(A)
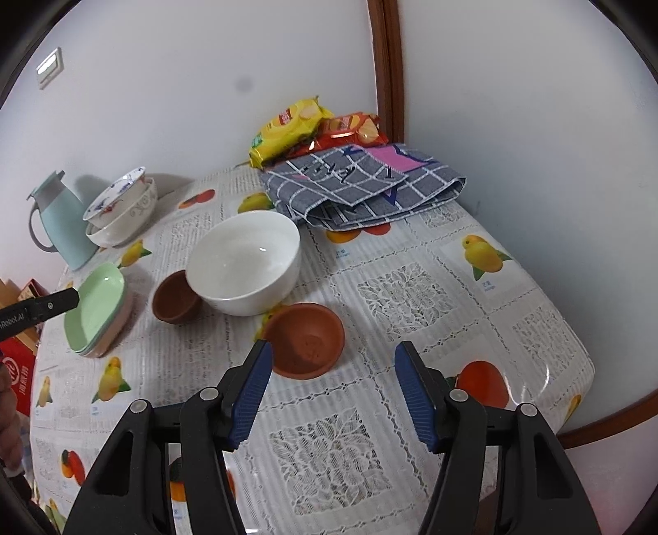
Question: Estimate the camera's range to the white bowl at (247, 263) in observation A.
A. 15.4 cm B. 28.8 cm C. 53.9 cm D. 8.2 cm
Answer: B

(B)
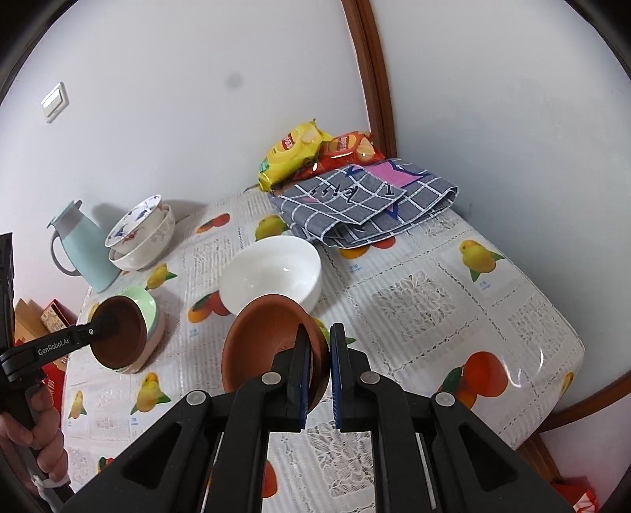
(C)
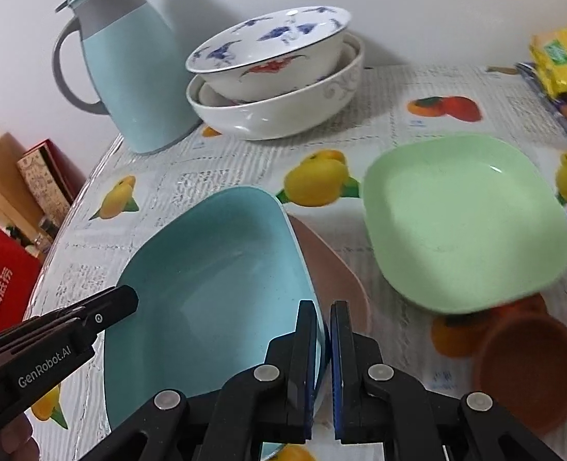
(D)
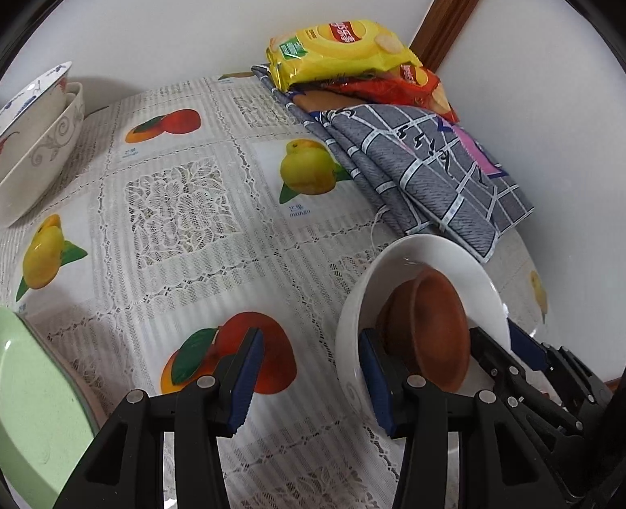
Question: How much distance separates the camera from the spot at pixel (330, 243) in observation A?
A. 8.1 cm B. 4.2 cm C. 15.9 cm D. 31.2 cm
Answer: D

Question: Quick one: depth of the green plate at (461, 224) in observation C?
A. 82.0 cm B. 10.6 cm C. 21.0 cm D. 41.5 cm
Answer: C

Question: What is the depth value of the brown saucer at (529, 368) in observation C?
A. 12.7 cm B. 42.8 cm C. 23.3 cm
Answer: A

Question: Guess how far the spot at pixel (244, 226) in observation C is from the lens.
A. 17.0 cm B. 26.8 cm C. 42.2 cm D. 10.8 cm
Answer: A

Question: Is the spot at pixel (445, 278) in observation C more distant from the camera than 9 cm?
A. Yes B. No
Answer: A

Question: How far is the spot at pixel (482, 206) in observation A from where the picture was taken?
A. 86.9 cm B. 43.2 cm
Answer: B

